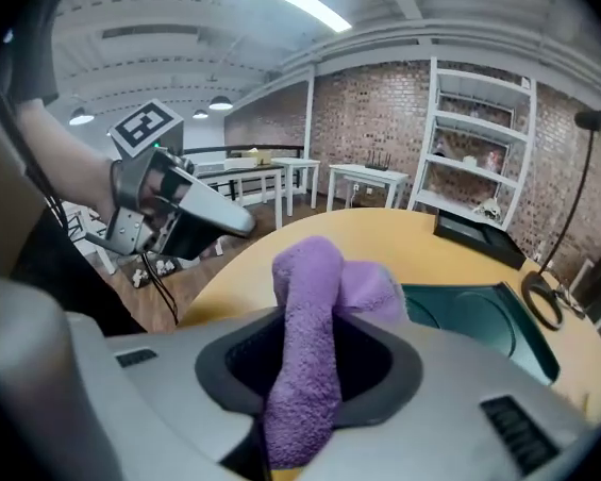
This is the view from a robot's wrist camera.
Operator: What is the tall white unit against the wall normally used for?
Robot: It is a shelving unit, normally used for storing or displaying things.
Operator: What's the range from the camera to the surface at (307, 277)? Give it in inches.
Robot: 3.9
Operator: What distance is the cloth at pixel (306, 310) from the camera at? Give it in inches.
Robot: 3.5
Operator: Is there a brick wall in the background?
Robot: Yes, there is a brick wall at the back of the room.
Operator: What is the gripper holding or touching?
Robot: The gripper is holding a purple fuzzy cloth.
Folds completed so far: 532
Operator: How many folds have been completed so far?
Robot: 532 folds
Operator: Work out how far the surface at (422, 132) is from the camera's viewpoint. Give it in inches.
Robot: 57.5
